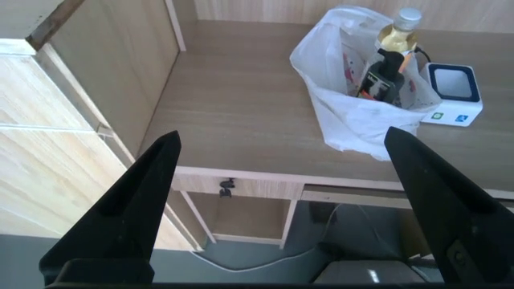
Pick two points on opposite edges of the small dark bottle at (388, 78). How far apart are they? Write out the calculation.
Actual span ~ 6.4 cm
Endpoints: (367, 69), (402, 85)
Span in pixels = sqrt((402 - 367)**2 + (85 - 69)**2) = 38 px
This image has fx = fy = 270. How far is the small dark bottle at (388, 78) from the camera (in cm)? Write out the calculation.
Depth = focal length * actual span / span in pixels = 270 * 6.4 / 38 = 45.5 cm
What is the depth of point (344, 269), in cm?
100.9
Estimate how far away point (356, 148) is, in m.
0.449
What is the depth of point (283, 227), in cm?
83.1
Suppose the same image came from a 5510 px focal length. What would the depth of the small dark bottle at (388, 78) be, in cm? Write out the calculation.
Depth = focal length * actual span / span in pixels = 5510 * 6.4 / 38 = 928.0 cm
